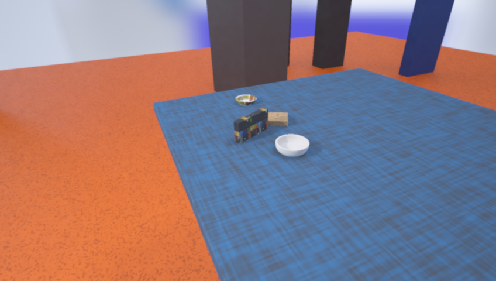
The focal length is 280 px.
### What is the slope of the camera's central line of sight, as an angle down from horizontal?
roughly 29 degrees

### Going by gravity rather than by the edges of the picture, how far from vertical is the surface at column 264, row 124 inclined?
roughly 0 degrees

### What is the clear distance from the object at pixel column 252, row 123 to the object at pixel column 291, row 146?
roughly 6 cm

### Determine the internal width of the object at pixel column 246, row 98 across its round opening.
roughly 5 cm

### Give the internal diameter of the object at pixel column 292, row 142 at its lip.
roughly 5 cm

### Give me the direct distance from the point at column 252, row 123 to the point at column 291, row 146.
roughly 9 cm

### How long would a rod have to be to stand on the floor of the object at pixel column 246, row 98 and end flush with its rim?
roughly 1 cm

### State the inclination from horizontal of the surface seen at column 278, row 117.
roughly 0 degrees

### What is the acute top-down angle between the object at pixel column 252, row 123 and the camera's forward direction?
roughly 44 degrees

